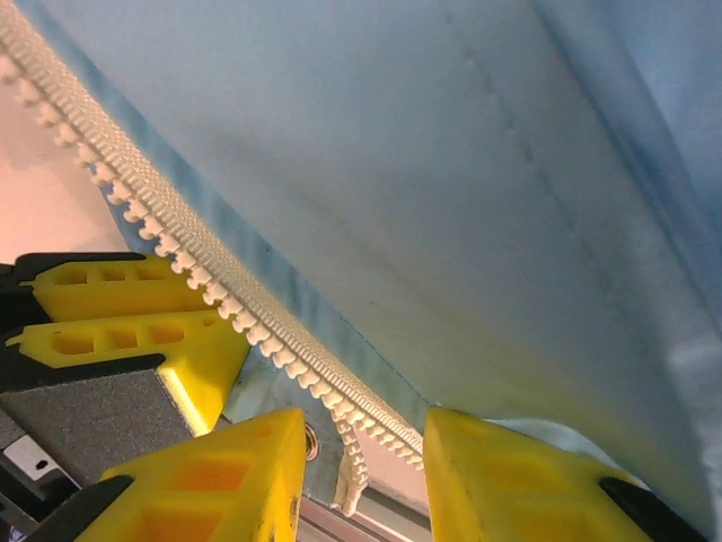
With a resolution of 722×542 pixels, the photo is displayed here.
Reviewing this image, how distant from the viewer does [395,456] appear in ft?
0.623

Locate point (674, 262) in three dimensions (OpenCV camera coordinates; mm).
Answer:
(51, -1, 70)

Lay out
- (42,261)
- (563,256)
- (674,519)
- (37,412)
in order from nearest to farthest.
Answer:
(674,519), (563,256), (37,412), (42,261)

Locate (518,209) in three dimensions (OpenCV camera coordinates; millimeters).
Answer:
(27, -11, 76)

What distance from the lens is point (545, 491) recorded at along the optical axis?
6.4cm

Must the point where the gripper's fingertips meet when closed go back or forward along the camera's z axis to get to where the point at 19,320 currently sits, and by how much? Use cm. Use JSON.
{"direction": "forward", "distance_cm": 4.0}

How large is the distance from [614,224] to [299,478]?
7.4 centimetres

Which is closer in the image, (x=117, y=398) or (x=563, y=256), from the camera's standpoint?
(x=563, y=256)

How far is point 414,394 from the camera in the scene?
100 mm

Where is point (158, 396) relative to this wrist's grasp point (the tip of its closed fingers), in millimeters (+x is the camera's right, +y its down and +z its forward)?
(-56, 0, 26)

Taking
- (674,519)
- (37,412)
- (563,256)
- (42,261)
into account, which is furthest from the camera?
(42,261)

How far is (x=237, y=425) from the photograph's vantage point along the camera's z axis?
0.267ft

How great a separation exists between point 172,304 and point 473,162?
117mm

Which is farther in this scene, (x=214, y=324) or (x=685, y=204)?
(x=214, y=324)

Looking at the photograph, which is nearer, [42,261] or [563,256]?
[563,256]

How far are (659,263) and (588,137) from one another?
2.3 centimetres

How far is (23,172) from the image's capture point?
25.8 cm

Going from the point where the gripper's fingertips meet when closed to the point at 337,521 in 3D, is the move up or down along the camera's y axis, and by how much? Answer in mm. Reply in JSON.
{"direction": "down", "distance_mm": 105}

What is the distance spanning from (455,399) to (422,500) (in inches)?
4.84

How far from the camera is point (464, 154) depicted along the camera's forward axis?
75 mm

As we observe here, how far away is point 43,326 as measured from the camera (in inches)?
4.81

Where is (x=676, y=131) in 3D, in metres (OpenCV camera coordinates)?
(0.052, -0.023, 0.072)

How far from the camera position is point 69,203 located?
0.805 ft

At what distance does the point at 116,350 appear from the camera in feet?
0.394

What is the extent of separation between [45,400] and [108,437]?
0.020m

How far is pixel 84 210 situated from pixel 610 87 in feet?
0.835

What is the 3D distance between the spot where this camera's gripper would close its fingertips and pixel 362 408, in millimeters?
5
